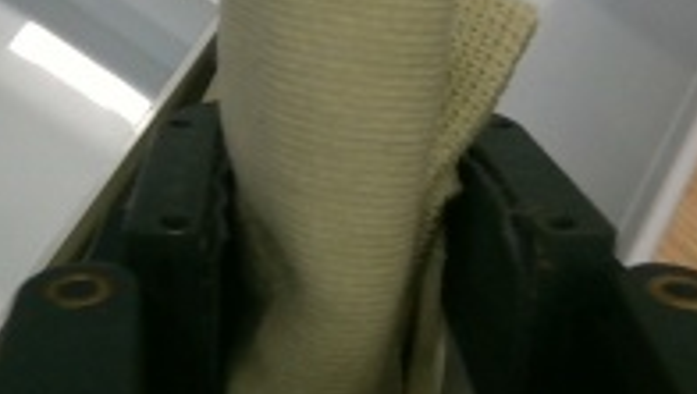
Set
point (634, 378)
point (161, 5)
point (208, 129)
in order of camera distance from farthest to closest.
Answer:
point (161, 5)
point (208, 129)
point (634, 378)

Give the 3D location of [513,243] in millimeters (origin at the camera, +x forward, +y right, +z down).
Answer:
(78, 16, 4)

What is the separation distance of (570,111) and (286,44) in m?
0.083

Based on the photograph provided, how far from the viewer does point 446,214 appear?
9.3 cm

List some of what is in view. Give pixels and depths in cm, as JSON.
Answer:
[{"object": "rolled beige cloth", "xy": [339, 47], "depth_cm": 7.1}]

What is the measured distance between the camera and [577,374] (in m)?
0.079

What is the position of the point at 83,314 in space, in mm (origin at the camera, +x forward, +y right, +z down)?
(64, -22, 10)

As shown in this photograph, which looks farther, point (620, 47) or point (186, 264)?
point (620, 47)

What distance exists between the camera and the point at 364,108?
0.073 meters

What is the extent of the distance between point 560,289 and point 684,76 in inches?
2.03

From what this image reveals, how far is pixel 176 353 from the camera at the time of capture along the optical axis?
75 mm

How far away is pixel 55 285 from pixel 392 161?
0.033 meters

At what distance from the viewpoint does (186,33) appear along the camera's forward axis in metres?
0.137

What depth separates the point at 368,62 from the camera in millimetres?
71

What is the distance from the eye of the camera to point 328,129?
0.073 metres

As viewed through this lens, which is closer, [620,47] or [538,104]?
[620,47]

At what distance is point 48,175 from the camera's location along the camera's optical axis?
15.5 cm

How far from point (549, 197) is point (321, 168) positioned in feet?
0.079
